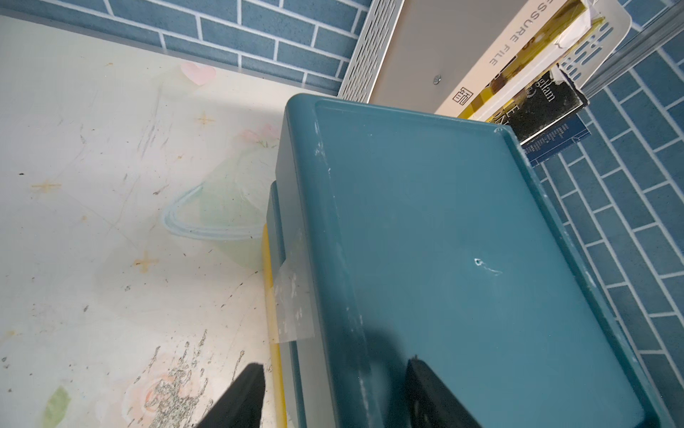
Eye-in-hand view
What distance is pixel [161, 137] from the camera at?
I'd estimate 34.3cm.
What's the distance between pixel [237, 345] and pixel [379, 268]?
About 24.2cm, straight-line.
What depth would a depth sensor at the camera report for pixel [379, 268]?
About 10.8cm from the camera.
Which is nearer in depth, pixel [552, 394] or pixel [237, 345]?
Pixel [552, 394], it seems.
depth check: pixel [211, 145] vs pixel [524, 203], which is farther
It would be pixel [211, 145].
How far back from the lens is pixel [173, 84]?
It's 38.4cm away.
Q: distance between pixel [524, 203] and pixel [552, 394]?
About 10.9cm, straight-line.
